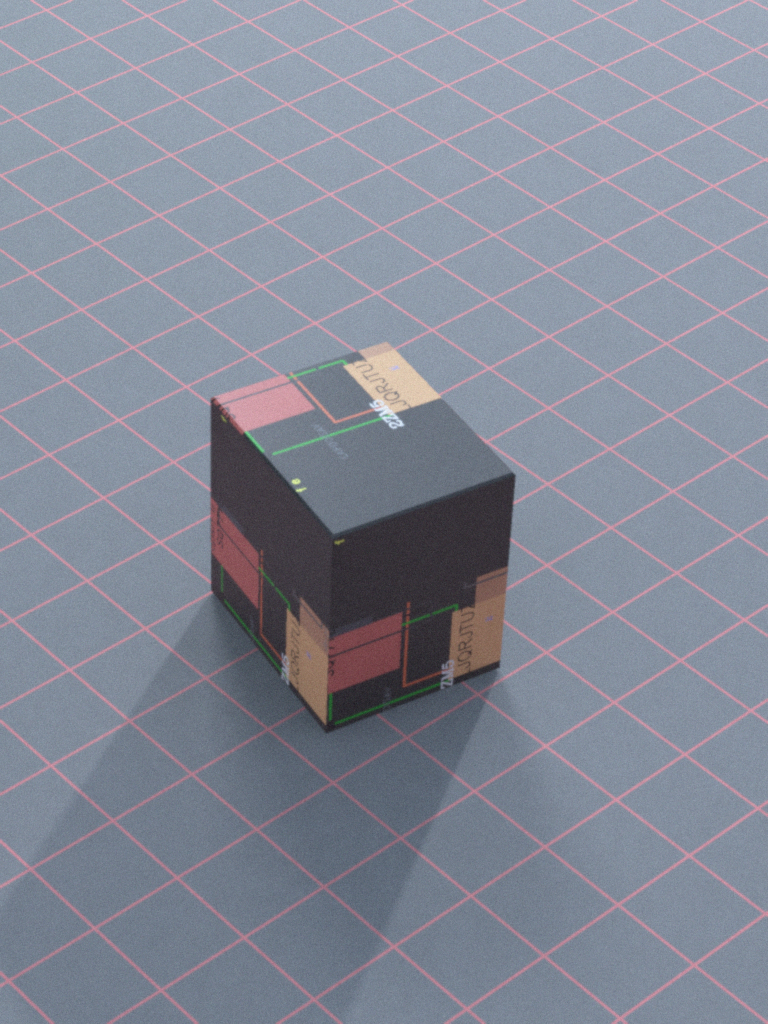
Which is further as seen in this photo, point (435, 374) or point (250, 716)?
point (435, 374)

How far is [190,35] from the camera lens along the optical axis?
1.115 meters

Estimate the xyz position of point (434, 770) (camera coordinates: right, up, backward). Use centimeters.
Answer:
(1.4, -7.3, -80.9)

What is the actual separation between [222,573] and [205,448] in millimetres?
77

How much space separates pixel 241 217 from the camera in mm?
1019

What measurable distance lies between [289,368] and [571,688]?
174 millimetres

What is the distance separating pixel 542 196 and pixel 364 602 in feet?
0.942

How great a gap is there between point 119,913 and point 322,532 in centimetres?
11.5

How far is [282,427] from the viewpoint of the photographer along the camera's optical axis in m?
0.807

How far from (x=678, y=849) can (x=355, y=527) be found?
0.413 ft

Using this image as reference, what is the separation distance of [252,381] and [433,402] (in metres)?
0.140

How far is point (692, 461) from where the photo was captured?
0.921 meters

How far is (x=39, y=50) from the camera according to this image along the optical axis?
110.2 cm

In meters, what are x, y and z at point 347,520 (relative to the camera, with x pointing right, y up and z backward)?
(-0.010, -0.002, -0.777)

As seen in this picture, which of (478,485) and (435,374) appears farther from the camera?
(435,374)

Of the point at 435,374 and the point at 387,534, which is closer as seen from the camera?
the point at 387,534

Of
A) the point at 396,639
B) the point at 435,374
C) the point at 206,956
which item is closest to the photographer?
the point at 206,956

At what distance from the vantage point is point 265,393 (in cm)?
81.9

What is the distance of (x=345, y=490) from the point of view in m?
0.786

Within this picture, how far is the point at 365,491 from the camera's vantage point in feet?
2.580

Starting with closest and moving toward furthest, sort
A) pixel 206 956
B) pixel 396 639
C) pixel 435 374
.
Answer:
pixel 206 956 < pixel 396 639 < pixel 435 374

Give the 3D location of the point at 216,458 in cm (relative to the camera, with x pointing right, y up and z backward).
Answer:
(-4.8, 1.5, -82.7)

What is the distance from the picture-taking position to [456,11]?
44.76 inches
